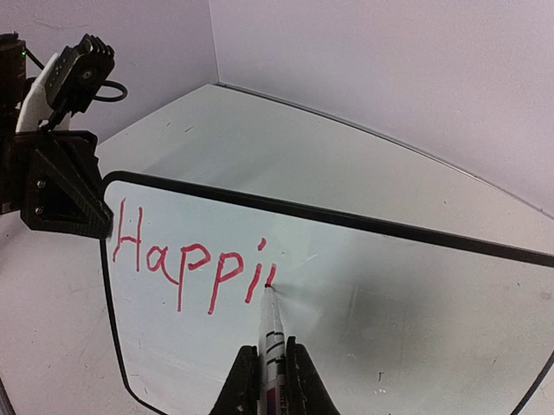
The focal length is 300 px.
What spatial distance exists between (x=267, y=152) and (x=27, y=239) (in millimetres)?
448

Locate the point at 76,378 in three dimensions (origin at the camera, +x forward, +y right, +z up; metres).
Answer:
(0.244, -0.214, -0.187)

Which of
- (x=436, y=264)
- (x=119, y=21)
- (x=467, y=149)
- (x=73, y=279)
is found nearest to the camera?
(x=436, y=264)

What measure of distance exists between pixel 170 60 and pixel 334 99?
1.319 feet

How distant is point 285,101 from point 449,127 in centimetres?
38.3

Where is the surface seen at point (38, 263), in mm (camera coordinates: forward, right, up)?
(353, -352, -83)

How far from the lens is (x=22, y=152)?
0.495ft

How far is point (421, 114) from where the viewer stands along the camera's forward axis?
48.3cm

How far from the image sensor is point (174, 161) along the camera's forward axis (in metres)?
0.503

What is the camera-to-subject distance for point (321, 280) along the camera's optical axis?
13.5 cm

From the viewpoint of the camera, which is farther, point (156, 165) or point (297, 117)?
point (297, 117)

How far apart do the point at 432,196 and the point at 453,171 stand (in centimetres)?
9.2

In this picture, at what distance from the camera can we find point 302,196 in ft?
1.396

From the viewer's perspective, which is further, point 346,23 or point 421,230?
point 346,23

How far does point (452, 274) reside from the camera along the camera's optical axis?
0.115 meters

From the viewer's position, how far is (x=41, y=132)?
176 mm

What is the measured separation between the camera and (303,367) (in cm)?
7.6
